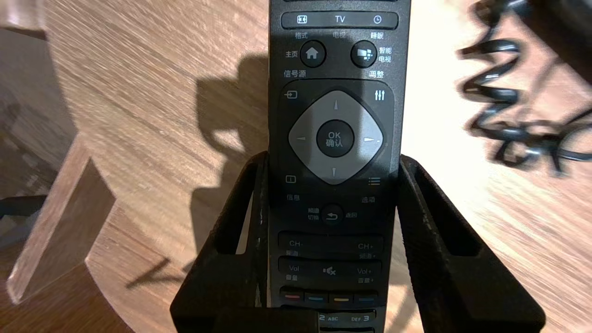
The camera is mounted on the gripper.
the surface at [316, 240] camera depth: 93 mm
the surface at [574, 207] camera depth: 149 mm
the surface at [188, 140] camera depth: 158 mm
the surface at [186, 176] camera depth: 160 mm
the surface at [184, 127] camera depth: 157 mm
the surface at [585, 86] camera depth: 138 mm
